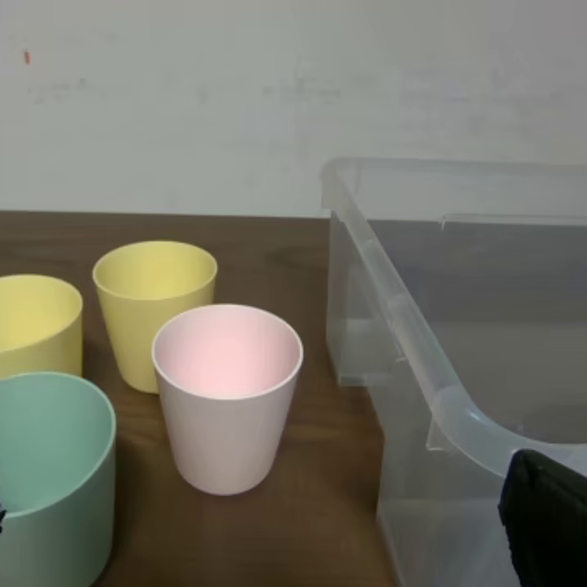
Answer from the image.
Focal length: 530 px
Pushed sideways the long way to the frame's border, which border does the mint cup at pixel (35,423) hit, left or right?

right

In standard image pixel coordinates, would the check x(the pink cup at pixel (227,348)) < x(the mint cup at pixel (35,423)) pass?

no

